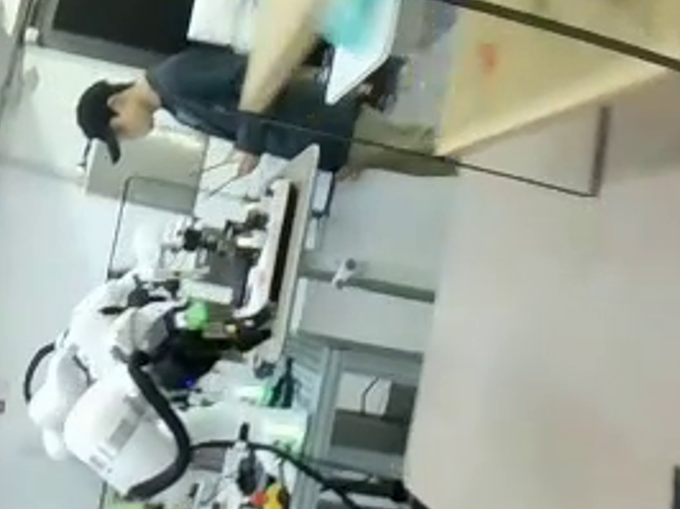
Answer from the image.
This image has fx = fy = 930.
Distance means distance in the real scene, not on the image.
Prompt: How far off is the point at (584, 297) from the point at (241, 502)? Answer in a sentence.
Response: Taking depth into account, the point at (241, 502) and the point at (584, 297) are 92.3 inches apart.

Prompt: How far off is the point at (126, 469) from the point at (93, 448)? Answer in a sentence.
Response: Taking depth into account, the point at (93, 448) and the point at (126, 469) are 2.0 inches apart.

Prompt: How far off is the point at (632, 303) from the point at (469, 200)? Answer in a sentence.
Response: Taking depth into account, the point at (469, 200) and the point at (632, 303) are 19.0 inches apart.

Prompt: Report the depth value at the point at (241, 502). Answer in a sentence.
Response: The camera is separated from the point at (241, 502) by 116.9 inches.

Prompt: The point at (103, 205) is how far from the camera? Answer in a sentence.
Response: In camera coordinates, the point at (103, 205) has a depth of 220.9 inches.

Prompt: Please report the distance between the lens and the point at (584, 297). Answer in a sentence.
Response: The camera sees the point at (584, 297) at a depth of 32.4 inches.

